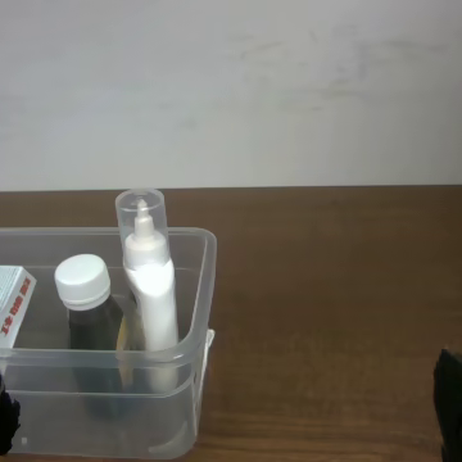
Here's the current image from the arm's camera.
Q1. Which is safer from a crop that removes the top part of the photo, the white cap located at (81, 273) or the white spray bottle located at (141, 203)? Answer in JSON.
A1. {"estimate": "the white cap"}

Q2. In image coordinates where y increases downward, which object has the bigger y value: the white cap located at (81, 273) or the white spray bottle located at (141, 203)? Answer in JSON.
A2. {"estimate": "the white cap"}

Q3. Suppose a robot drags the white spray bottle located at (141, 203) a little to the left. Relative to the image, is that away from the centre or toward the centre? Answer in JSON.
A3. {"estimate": "away from the centre"}

